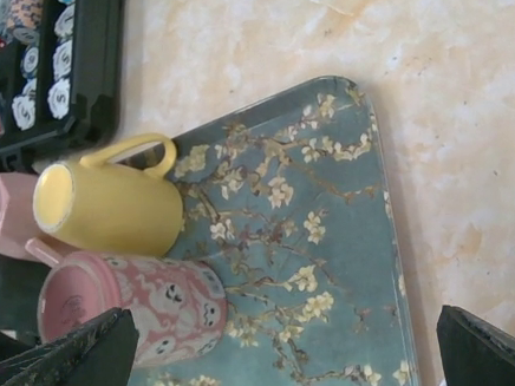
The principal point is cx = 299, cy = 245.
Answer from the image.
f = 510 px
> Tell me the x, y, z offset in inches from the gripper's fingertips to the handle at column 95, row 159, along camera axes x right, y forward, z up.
(-6.2, 10.0, 3.5)
